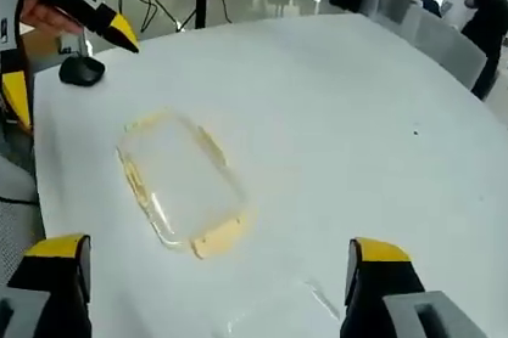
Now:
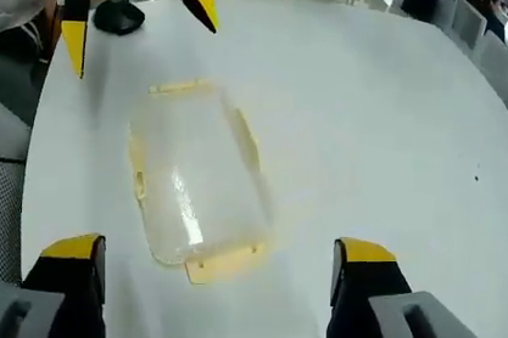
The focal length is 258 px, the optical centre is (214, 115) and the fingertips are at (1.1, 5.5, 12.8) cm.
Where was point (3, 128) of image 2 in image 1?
[12, 177]
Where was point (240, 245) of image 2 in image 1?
[226, 220]
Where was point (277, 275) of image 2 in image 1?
[264, 237]
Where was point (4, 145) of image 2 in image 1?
[18, 191]
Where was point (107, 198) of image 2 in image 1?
[117, 211]
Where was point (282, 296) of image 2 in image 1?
[271, 250]
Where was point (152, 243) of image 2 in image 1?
[161, 235]
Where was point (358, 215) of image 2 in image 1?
[323, 184]
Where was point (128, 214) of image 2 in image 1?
[137, 219]
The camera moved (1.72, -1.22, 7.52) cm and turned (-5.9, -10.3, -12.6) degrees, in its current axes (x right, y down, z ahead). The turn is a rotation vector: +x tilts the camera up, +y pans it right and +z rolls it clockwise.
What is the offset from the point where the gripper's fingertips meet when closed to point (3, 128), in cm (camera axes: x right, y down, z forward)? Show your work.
Match in image 1: (12, 177)
Lens distortion: large, but it has little effect on this depth
With the camera's turn undone = (12, 177) rotated by (5.9, 10.3, 12.6) degrees = (75, 109)
Disparity in x = 75 - 3 = 72 px
Pixels from centre = 75 - 214 = -139 px
Depth = (focal length * move right - pixels from centre * move ahead) / disparity = (258 * 1.72 - (-139) * 7.52) / 72 = (443.76 - (-1045.28)) / 72 = 1489.04 / 72 = 20.7 cm
Right of the camera: about -22.6 cm
Down from the camera: about 1.4 cm
From the fingertips = (right, down, depth) - fingertips = (-22.6, 1.4, 20.7) - (1.1, 5.5, 12.8) = (-23.7, -4.1, 7.9) cm
Is that point where the fingertips would close? no
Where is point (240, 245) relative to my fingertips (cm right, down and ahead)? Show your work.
Match in image 1: (226, 220)
Lens distortion: too large to triangulate
Depth: about 18.5 cm
Right of the camera: about 2.1 cm
Down from the camera: about 10.4 cm
From the fingertips = (right, down, depth) - fingertips = (2.1, 10.4, 18.5) - (1.1, 5.5, 12.8) = (1.0, 4.9, 5.7) cm
Is that point where the fingertips would close? no
